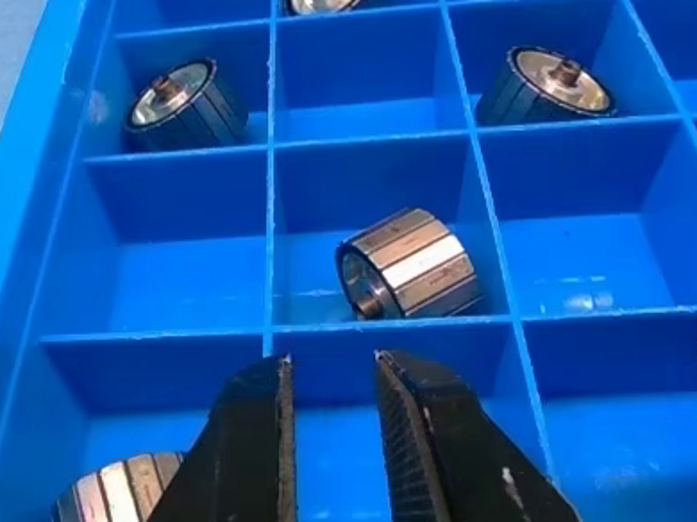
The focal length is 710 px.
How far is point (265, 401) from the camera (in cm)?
8.3
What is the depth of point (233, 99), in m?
0.213
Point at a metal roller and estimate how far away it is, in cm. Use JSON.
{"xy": [403, 267], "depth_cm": 16.5}
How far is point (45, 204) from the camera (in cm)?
16.1
